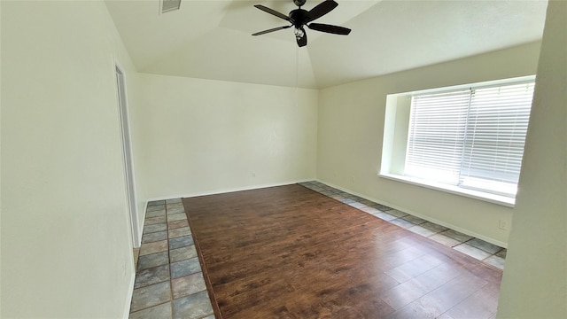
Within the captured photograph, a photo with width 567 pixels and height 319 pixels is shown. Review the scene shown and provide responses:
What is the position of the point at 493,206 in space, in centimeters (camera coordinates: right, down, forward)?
(273, 61, 292)

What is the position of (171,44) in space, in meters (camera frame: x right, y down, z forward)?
(-1.65, -1.69, 3.32)

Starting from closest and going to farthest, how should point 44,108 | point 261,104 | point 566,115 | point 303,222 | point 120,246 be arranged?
point 566,115
point 44,108
point 120,246
point 303,222
point 261,104

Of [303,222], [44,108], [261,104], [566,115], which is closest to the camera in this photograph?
[566,115]

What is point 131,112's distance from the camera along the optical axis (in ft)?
9.73

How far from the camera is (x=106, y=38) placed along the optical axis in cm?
174

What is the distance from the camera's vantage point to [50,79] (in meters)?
0.81

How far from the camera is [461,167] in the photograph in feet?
11.3

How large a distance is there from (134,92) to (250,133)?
7.90 feet

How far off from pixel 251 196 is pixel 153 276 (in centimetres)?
271

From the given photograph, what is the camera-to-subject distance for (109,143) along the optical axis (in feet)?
5.21

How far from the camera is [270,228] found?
335 cm

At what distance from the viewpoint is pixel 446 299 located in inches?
78.8

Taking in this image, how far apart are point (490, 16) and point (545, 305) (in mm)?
3001

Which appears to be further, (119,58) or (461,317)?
(119,58)

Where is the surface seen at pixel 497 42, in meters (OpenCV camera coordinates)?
(2.51, -1.37, 2.63)

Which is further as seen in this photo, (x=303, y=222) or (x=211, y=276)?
(x=303, y=222)

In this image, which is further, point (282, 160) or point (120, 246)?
point (282, 160)

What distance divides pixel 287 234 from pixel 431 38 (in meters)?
3.24

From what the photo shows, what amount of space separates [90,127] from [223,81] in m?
3.84

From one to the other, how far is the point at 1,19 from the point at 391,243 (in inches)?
137

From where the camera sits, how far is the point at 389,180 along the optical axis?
427 cm

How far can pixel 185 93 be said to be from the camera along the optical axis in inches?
176
